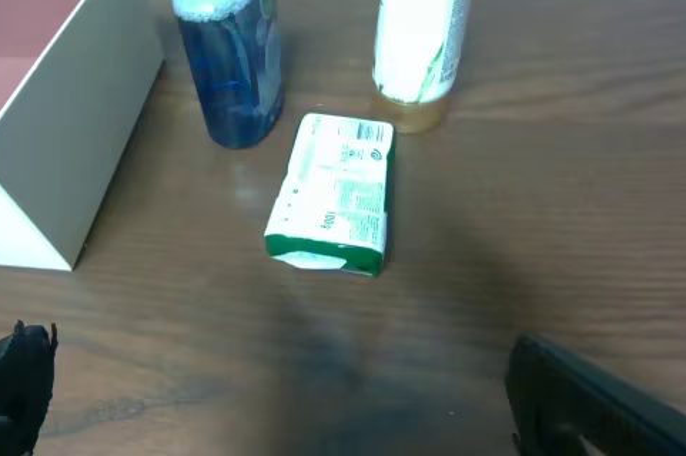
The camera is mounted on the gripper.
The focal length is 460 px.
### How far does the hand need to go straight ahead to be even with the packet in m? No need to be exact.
Approx. 0.14 m

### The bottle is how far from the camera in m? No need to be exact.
Approx. 0.24 m

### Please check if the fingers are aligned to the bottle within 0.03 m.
No

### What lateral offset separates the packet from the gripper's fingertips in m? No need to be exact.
Right 0.03 m

